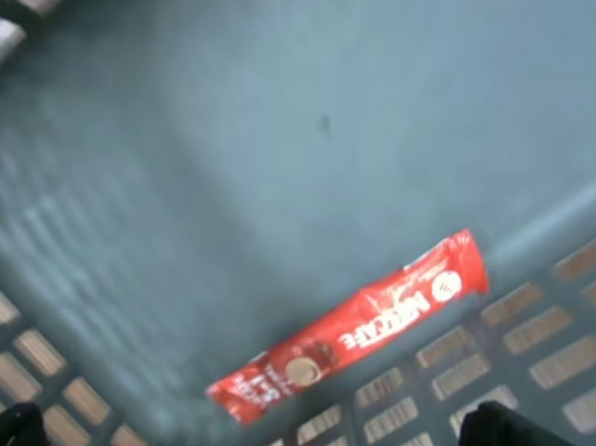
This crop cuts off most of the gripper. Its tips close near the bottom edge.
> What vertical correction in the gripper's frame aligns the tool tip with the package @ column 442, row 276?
down: 4.2 centimetres
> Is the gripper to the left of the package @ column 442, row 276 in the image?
yes
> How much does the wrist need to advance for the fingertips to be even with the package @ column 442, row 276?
13.7 centimetres
